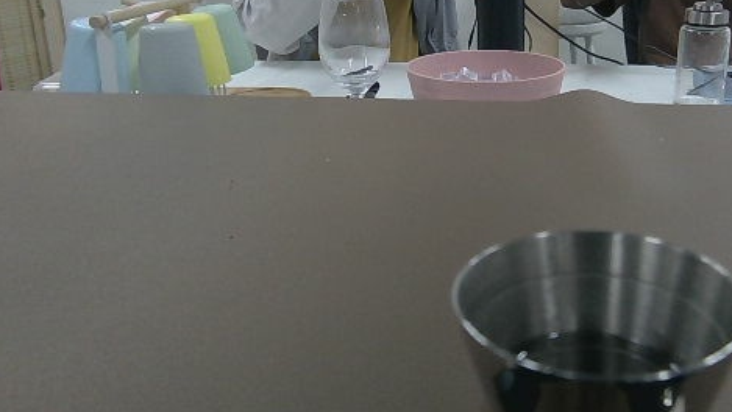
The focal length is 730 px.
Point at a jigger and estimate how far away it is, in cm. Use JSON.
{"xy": [604, 334], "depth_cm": 13.7}
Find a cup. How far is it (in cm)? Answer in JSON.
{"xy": [172, 69], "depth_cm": 78.2}
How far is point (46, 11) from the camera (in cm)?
195.5
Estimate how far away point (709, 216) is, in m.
0.435
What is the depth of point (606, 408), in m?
0.101
